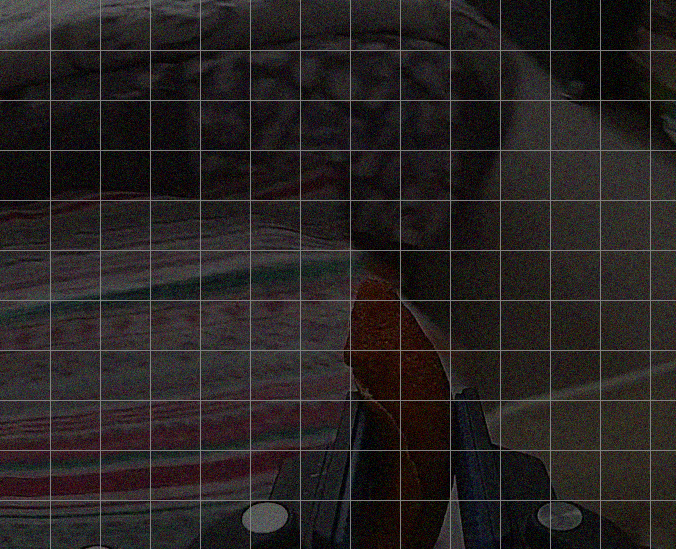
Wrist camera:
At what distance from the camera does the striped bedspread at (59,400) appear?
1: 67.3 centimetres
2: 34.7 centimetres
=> 2
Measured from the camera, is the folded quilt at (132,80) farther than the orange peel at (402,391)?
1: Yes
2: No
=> 1
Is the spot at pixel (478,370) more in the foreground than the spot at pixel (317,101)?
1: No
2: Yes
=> 1
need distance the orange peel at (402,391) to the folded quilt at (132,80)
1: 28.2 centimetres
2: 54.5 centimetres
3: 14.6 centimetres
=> 2
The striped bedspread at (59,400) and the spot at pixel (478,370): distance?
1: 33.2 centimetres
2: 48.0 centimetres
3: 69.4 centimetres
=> 2
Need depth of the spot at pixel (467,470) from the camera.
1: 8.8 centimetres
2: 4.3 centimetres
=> 1
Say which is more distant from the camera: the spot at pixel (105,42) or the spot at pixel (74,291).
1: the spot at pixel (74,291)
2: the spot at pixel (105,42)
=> 2
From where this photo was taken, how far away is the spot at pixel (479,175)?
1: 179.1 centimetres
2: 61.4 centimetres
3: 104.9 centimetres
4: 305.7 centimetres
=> 2
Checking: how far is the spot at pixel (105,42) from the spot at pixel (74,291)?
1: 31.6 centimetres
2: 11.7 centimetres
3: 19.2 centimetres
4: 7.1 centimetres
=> 1
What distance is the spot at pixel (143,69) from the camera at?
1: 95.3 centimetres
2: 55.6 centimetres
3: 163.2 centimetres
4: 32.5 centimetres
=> 2
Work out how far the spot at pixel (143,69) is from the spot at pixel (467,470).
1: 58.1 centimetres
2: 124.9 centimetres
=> 1
